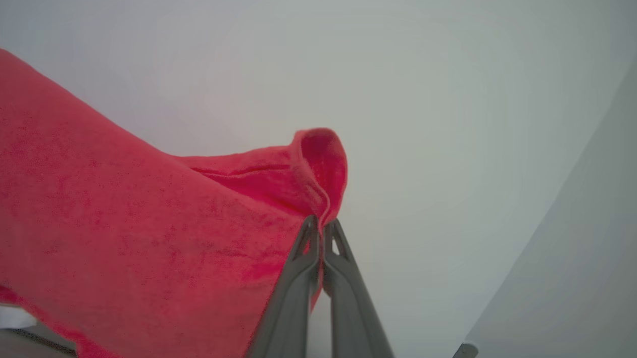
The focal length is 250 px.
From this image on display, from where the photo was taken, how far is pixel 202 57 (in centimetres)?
18.7

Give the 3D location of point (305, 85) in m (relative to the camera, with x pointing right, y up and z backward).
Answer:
(-0.010, 0.072, -0.191)

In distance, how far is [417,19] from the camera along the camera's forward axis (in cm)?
16.8

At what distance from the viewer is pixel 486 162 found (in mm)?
210

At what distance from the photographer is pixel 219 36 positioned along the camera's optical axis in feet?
0.590

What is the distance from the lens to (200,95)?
0.654ft

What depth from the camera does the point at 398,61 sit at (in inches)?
7.08

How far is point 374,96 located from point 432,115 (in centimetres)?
4.9

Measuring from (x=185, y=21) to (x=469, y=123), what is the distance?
0.749 feet

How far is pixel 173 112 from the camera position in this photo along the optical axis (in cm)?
20.8

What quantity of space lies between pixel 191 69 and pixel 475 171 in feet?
0.817

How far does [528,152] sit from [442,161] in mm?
70

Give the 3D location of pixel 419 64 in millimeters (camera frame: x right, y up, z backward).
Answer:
(73, 83, -180)

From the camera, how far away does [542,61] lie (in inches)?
6.82

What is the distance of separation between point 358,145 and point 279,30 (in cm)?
10.5

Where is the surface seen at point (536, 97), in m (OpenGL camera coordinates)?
(0.165, 0.062, -0.184)

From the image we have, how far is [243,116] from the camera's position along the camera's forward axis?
0.205 m

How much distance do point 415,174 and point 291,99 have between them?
0.125 m
